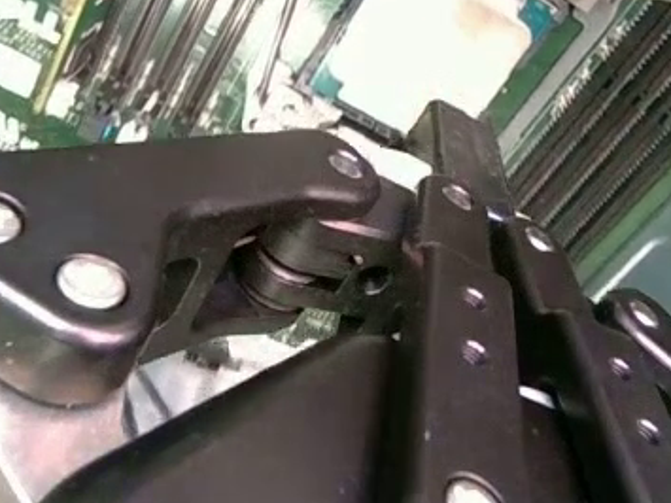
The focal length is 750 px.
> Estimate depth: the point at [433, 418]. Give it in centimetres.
Approximately 7.0 centimetres.
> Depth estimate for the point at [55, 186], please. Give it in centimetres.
Somewhere near 8.0 centimetres.
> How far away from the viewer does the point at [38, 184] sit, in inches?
Roughly 3.1 inches.
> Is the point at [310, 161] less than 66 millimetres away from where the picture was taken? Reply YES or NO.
NO
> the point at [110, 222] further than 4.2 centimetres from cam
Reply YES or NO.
YES
